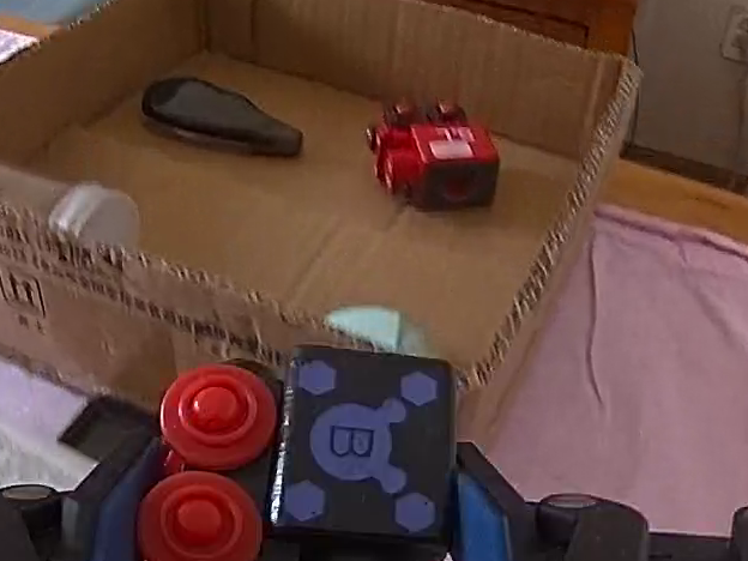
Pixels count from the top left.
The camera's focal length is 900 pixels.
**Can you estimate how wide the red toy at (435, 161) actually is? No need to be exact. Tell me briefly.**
Somewhere near 0.06 meters.

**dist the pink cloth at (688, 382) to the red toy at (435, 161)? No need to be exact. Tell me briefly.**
0.15 meters

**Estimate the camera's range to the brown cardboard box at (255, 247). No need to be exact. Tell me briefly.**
Maybe 0.38 meters.

